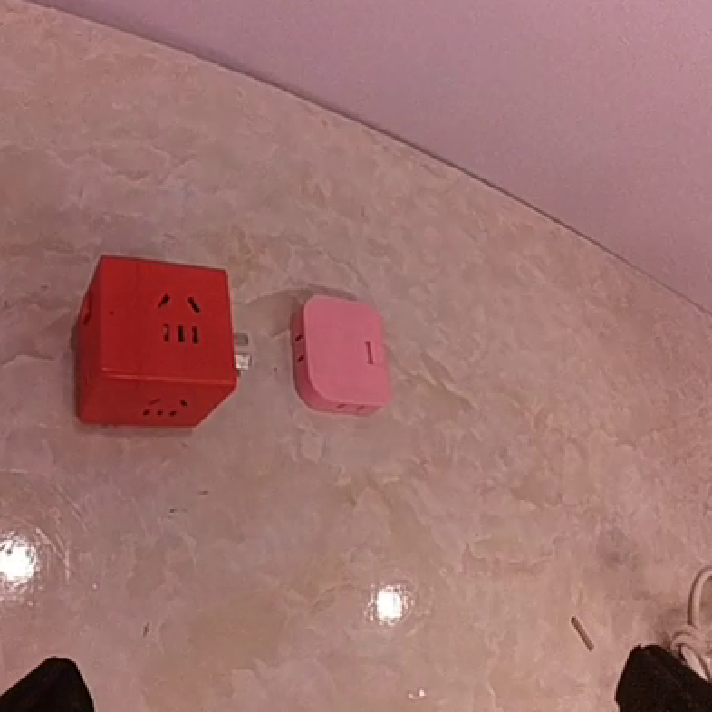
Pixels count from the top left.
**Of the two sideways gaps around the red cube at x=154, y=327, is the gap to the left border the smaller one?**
Yes.

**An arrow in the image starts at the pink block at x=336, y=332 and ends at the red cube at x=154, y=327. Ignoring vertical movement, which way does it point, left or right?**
Left.

